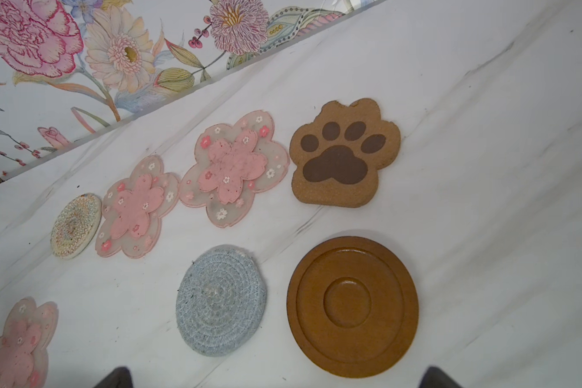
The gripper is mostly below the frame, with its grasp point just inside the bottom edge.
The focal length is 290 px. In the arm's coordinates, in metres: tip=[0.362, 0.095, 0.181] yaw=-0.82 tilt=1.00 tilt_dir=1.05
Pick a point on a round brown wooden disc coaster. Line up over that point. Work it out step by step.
Round brown wooden disc coaster: at (352, 294)
Spot straight below the gripper: (354, 377)
Error right in the image ≈ 0.006 m
Error up in the image ≈ 0.059 m
Image right, in the arm's axes = (cos(yaw), sin(yaw)) = (cos(-0.82), sin(-0.82)) = (0.682, -0.731)
Image up, in the arm's axes = (-sin(yaw), cos(yaw)) = (0.731, 0.682)
Move = error right · image right + error up · image up = 0.006 · (0.682, -0.731) + 0.059 · (0.731, 0.682) = (0.047, 0.036) m
New position = tip + move = (0.362, 0.095) + (0.047, 0.036) = (0.409, 0.131) m
Length of the move = √(0.047² + 0.036²) = 0.059 m
Lined up to begin with (within 0.02 m)? 0.059 ≥ 0.02, so no
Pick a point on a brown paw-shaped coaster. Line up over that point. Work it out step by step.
Brown paw-shaped coaster: at (346, 144)
Spot straight below the gripper: (354, 377)
Error right in the image ≈ 0.019 m, after correcting for the viewing angle (in raw pixels, the point is left of the landing spot)
Error up in the image ≈ 0.205 m
Image right, in the arm's axes = (cos(yaw), sin(yaw)) = (cos(-0.82), sin(-0.82)) = (0.682, -0.731)
Image up, in the arm's axes = (-sin(yaw), cos(yaw)) = (0.731, 0.682)
Move = error right · image right + error up · image up = 0.019 · (0.682, -0.731) + 0.205 · (0.731, 0.682) = (0.163, 0.126) m
New position = tip + move = (0.362, 0.095) + (0.163, 0.126) = (0.525, 0.221) m
Length of the move = √(0.163² + 0.126²) = 0.206 m
Lined up to begin with (within 0.02 m)? 0.206 ≥ 0.02, so no
